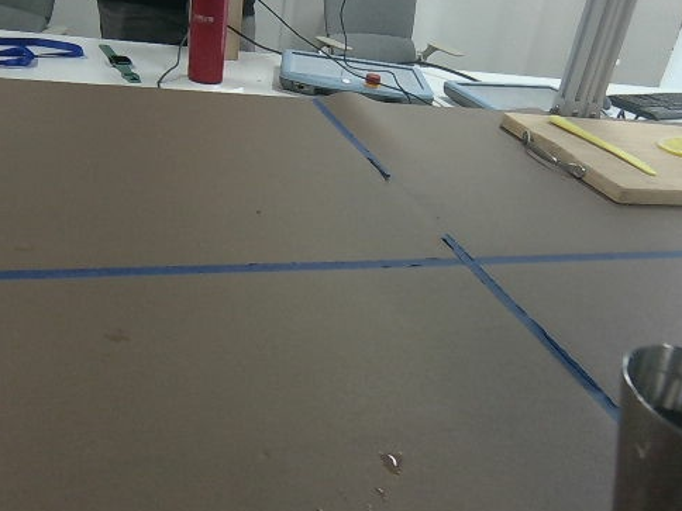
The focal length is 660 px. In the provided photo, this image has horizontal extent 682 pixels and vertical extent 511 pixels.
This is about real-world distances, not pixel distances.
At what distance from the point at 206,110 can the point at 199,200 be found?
23.4cm

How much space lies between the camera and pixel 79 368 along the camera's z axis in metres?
0.328

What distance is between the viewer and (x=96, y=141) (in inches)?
23.05

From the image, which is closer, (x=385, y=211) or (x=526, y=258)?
(x=526, y=258)

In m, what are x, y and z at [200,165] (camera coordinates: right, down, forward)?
(-0.125, -0.080, 0.579)

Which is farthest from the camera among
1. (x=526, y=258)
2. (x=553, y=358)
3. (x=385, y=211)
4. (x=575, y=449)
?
(x=385, y=211)

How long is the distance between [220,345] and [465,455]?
5.54 inches

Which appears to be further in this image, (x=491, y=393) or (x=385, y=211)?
(x=385, y=211)

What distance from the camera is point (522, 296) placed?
1.519 feet

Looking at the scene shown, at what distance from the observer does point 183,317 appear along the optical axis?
378 millimetres

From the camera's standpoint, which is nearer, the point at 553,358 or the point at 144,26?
the point at 553,358

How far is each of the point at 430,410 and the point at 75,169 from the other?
0.354 m

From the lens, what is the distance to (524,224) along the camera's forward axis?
0.578 metres

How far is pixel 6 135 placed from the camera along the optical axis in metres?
0.565

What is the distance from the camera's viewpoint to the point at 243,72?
1288 mm

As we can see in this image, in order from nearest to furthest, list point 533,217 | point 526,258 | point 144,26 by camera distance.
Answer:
point 526,258 < point 533,217 < point 144,26

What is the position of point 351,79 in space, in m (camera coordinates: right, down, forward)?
(0.020, -0.339, 1.249)

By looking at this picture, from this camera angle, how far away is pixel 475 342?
0.404 m

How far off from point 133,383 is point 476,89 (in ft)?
3.853

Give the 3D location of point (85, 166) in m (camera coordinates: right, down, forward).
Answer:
(-0.211, -0.073, 0.537)

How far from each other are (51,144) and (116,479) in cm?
38.3

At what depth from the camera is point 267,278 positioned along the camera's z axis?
0.431m

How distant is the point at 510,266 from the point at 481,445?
0.671 ft
